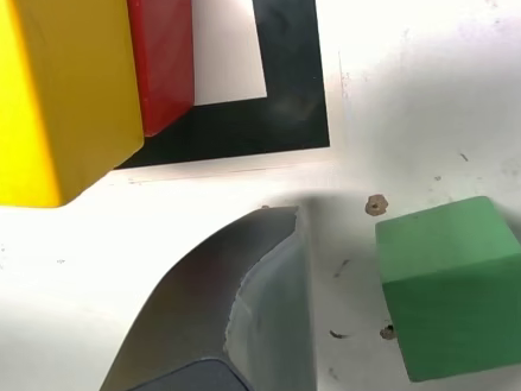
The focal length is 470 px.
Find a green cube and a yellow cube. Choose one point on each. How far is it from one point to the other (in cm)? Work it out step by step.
Green cube: at (452, 262), depth ≈ 13.0 cm
Yellow cube: at (33, 107), depth ≈ 7.4 cm
Offset in the image plane ≈ 9.0 cm
Depth offset = 13.0 − 7.4 = 5.6 cm
Straight-line distance = √(offset in the image plane² + depth offset²) = √(9.0² + 5.6²) = 10.6 cm
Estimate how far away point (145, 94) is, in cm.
11.0
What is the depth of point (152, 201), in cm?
16.8
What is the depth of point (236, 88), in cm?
14.7
